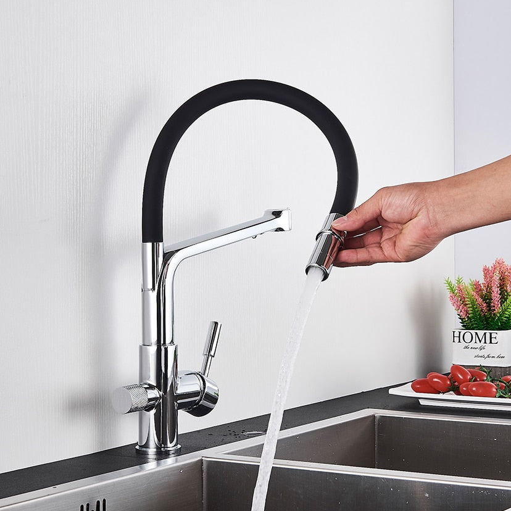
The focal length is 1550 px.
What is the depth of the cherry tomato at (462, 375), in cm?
242.8
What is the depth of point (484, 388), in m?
2.37
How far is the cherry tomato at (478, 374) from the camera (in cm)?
246.7
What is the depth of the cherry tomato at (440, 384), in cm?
241.4
